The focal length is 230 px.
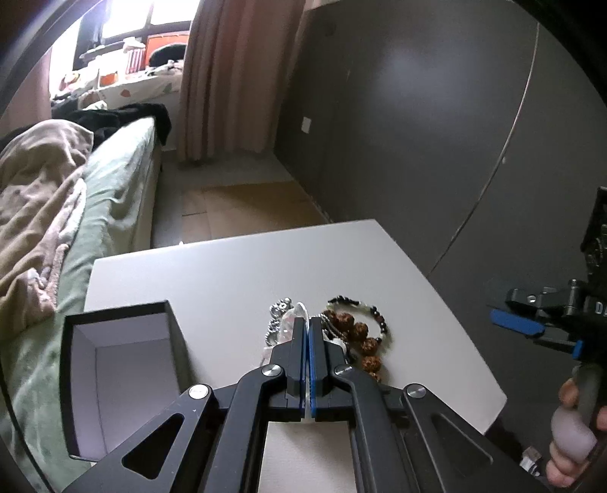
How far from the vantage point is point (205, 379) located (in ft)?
0.545

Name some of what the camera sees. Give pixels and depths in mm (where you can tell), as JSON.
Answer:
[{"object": "silver chain", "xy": [279, 314]}, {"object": "bright window", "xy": [144, 19]}, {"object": "bed", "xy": [113, 182], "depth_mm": 360}, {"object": "pink curtain", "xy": [235, 76], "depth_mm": 997}, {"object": "white table", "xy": [227, 273], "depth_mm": 249}, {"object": "rumpled beige blanket", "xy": [38, 197]}]

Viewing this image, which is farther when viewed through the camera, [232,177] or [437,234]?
[232,177]

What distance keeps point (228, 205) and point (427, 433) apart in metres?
1.159

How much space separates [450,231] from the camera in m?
0.565

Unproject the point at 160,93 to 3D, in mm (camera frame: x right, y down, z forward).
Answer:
(-879, -1038, 927)

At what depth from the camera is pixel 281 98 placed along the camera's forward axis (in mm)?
1249

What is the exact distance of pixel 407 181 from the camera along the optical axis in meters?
0.671

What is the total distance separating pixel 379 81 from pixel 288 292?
2.814 ft

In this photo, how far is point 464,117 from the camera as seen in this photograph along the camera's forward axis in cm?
42.9

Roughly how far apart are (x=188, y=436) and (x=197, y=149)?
1.541 meters

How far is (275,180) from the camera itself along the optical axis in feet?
4.372

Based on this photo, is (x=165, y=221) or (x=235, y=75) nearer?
(x=165, y=221)

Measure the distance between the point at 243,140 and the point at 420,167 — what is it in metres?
1.194

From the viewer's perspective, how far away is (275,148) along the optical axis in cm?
154.6

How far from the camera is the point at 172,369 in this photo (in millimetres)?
160

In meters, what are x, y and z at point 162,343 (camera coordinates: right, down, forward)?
(-0.128, 0.072, 0.172)

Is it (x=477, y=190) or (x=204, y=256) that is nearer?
(x=204, y=256)
